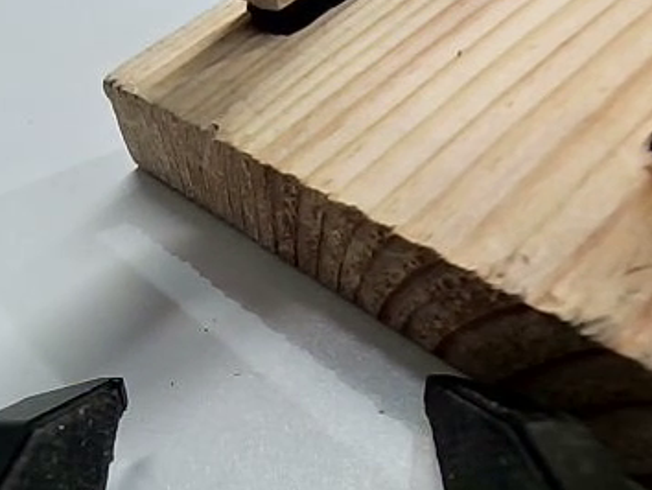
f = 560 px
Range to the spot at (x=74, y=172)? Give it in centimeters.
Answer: 16.1 centimeters, roughly.
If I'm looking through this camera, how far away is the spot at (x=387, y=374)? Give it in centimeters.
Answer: 10.4 centimeters, roughly.
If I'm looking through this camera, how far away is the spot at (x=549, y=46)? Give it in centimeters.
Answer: It's about 12.9 centimeters away.
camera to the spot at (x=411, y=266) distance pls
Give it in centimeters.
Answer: Somewhere near 9.8 centimeters.
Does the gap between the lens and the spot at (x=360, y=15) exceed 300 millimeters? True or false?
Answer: False
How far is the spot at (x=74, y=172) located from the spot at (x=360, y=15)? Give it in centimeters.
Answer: Just about 8.7 centimeters.
